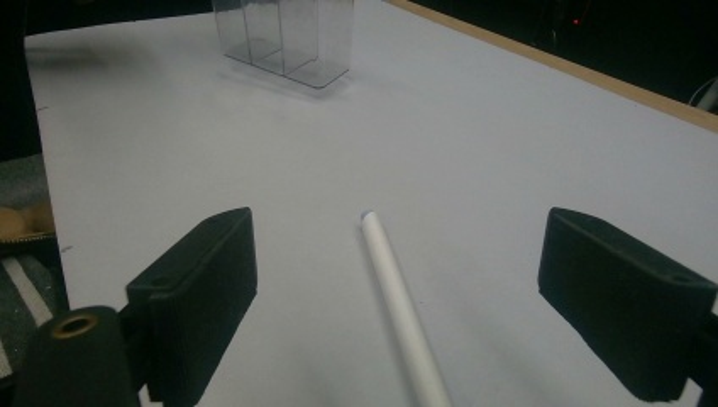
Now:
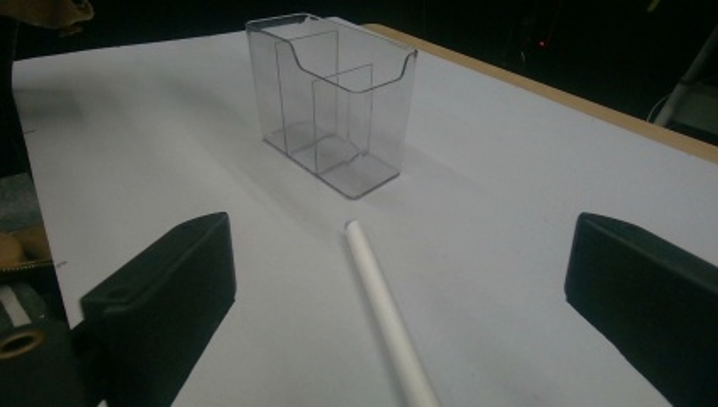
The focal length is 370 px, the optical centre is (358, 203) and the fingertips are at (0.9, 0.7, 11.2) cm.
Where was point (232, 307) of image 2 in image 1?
[254, 299]
